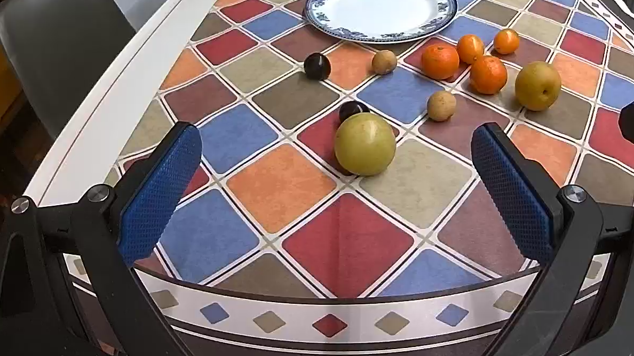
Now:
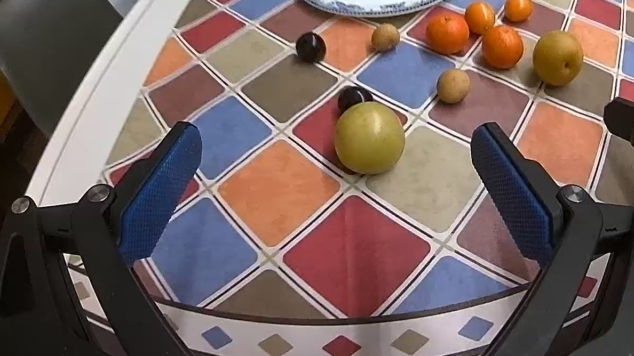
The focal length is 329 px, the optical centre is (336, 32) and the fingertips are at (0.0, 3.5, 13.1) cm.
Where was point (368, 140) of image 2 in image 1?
[364, 143]
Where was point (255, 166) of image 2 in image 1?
[261, 164]
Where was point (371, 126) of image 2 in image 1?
[367, 132]
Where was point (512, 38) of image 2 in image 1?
[497, 67]
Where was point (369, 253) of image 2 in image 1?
[359, 243]
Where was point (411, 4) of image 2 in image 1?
[409, 34]
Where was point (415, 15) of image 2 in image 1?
[413, 44]
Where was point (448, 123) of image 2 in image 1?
[434, 138]
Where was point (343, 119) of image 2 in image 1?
[343, 125]
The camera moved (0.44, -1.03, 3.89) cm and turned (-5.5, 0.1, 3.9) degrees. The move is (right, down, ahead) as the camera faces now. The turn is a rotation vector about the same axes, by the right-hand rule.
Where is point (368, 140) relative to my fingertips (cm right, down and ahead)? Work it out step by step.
Match in image 1: (364, 143)
Lens distortion: small
Without the rotation = (364, 143) rotated by (5.5, -0.1, -3.9) degrees = (369, 107)
Parallax in y = 107 - 140 = -33 px
Pixels from centre = 107 - 32 = 75 px
Depth = (focal length * move down - pixels from centre * move ahead) / parallax = (329 * (-1.03) - 75 * 3.89) / (-33) = (-338.87 - 291.75) / (-33) = -630.62 / (-33) = 19.1 cm
Right of the camera: about 1.9 cm
Down from the camera: about 6.6 cm
From the fingertips = (right, down, depth) - fingertips = (1.9, 6.6, 19.1) - (0.0, 3.5, 13.1) = (1.9, 3.1, 6.0) cm
Would closing now pinch that exact spot? no
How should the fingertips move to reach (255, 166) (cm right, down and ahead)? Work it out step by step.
Match in image 1: (261, 164)
Lens distortion: large, but it has little effect on this depth
Without the rotation = (261, 164) rotated by (5.5, -0.1, -3.9) degrees = (271, 133)
Parallax in y = 133 - 166 = -33 px
Pixels from centre = 133 - 32 = 101 px
Depth = (focal length * move down - pixels from centre * move ahead) / parallax = (329 * (-1.03) - 101 * 3.89) / (-33) = (-338.87 - 392.89) / (-33) = -731.76 / (-33) = 22.2 cm
Right of the camera: about -5.9 cm
Down from the camera: about 9.8 cm
From the fingertips = (right, down, depth) - fingertips = (-5.9, 9.8, 22.2) - (0.0, 3.5, 13.1) = (-5.9, 6.3, 9.1) cm
Would closing now pinch that exact spot? no
